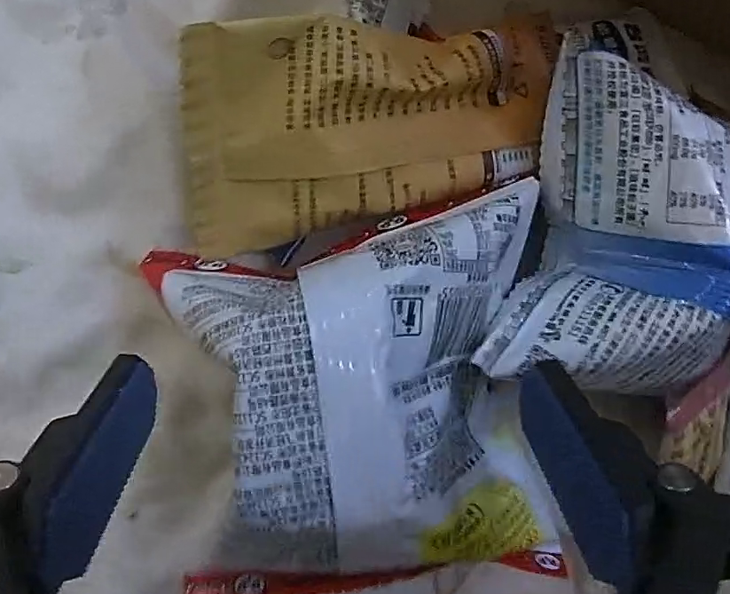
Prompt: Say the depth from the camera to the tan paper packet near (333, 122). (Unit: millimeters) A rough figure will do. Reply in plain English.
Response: Roughly 114 mm.

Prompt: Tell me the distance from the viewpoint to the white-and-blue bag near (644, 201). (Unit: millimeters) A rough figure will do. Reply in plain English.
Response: 117 mm from the camera.

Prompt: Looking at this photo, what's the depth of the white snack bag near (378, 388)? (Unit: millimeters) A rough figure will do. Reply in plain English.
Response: 104 mm or so.

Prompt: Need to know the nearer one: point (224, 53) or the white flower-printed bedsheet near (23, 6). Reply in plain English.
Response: Point (224, 53), it seems.

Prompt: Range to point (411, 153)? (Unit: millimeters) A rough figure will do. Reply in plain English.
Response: That's 126 mm.

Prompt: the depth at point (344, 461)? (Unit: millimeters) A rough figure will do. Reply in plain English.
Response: Looks like 99 mm.

